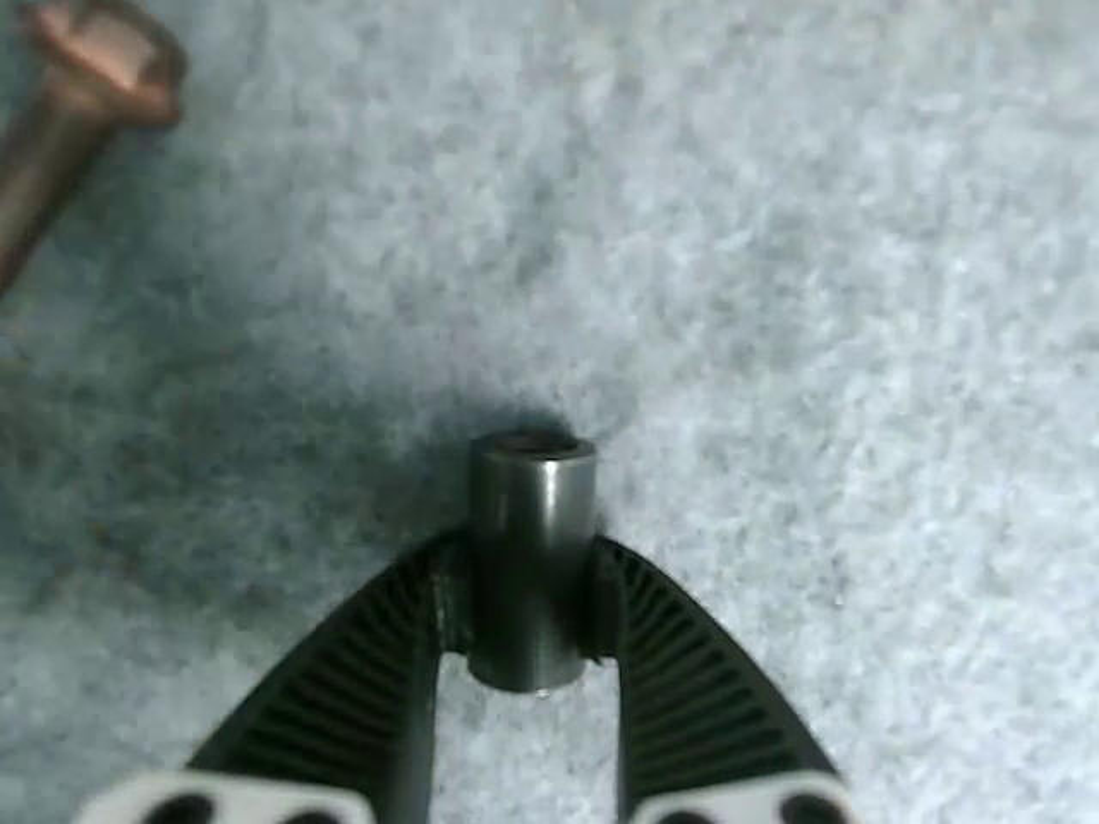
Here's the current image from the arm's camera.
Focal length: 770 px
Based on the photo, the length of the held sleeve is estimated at four centimetres.
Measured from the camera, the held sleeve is ten centimetres away.
